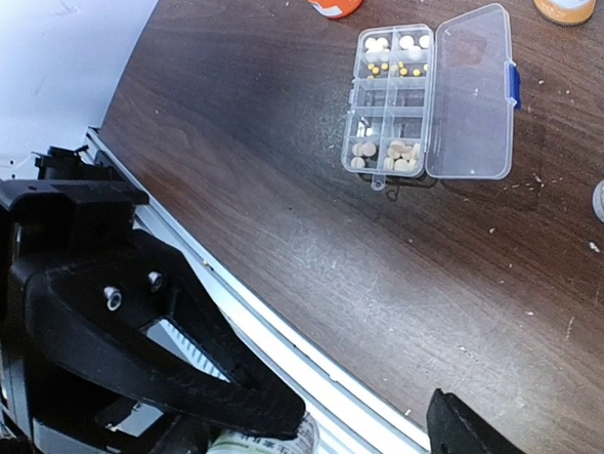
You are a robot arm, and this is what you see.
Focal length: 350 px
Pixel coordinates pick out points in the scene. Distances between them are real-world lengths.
est. distance pixel (273, 220) to pixel (391, 283)	12.5 centimeters
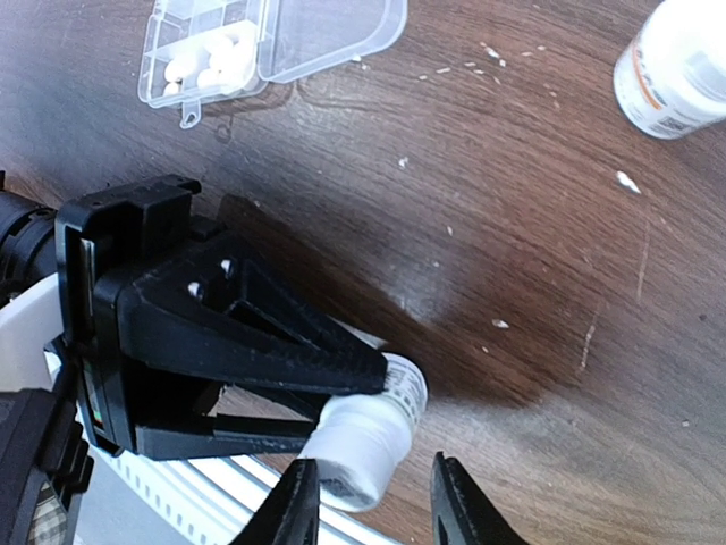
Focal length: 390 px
est. distance pixel (421, 464) to pixel (606, 103)	15.1 centimeters
